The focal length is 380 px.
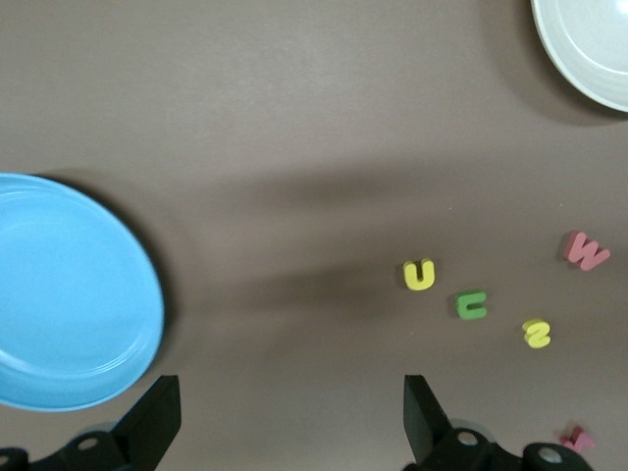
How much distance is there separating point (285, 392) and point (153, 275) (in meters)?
0.158

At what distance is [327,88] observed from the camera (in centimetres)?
27.5

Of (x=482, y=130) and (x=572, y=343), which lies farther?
(x=572, y=343)

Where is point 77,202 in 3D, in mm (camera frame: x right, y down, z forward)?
(-176, -27, 277)

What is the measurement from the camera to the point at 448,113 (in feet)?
0.925

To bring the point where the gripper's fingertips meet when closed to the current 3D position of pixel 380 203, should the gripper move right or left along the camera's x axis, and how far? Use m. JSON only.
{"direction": "right", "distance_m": 0.060}

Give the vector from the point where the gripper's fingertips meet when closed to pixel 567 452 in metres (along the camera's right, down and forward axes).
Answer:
(0.073, -0.009, -0.070)

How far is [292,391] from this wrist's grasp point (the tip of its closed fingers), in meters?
0.196

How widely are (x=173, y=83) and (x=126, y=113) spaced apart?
4.1 centimetres

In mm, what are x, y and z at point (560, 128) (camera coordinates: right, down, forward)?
(186, -85, 287)

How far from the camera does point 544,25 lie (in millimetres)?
253

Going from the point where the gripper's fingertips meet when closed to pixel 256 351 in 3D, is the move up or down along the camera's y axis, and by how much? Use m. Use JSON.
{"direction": "down", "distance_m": 0.036}

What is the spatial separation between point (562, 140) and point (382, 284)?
0.584ft

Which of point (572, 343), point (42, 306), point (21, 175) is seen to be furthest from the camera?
point (572, 343)

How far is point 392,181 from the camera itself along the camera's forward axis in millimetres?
295

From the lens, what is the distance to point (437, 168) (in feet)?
0.962

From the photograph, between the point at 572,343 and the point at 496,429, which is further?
the point at 496,429

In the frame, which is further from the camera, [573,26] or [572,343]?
[572,343]

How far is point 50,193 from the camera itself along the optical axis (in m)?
0.276

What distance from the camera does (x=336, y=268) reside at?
31.4 centimetres

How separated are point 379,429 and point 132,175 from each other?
1.024 ft

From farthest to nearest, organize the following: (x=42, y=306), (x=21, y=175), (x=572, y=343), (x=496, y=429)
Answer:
(x=496, y=429) → (x=572, y=343) → (x=42, y=306) → (x=21, y=175)

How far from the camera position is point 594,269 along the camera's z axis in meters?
0.321

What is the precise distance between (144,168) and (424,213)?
219mm

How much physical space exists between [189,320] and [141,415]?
8.30 inches

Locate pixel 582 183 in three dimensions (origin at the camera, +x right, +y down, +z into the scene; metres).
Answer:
(0.211, -0.045, 0.300)

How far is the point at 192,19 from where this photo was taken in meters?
0.260
